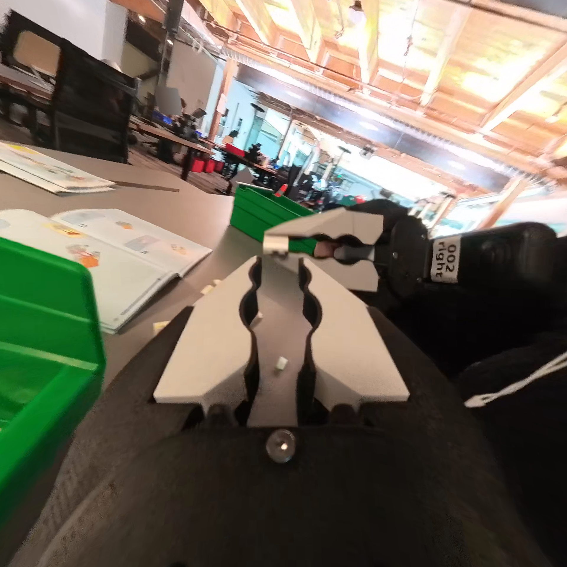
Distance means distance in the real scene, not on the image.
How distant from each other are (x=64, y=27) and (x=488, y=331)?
26.279 feet

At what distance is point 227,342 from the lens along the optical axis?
79 millimetres

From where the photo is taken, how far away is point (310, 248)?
1.611 feet

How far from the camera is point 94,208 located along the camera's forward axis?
0.36 meters

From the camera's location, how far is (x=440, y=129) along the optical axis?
4721 mm

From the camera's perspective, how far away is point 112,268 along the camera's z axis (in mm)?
248

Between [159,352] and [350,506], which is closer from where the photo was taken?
[350,506]

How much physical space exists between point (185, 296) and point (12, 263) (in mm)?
189

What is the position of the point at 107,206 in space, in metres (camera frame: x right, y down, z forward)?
(-0.296, -0.129, 0.400)

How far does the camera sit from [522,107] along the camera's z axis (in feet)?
13.31

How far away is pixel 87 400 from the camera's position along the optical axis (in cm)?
11.9

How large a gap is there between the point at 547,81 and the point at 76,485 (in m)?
4.88

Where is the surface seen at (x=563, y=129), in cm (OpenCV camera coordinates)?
(476.7, -263.2, 405.7)

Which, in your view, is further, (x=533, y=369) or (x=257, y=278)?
(x=533, y=369)

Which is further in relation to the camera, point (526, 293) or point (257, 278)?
point (526, 293)

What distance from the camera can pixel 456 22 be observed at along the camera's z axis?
269.6 centimetres

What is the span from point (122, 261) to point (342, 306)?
264 mm
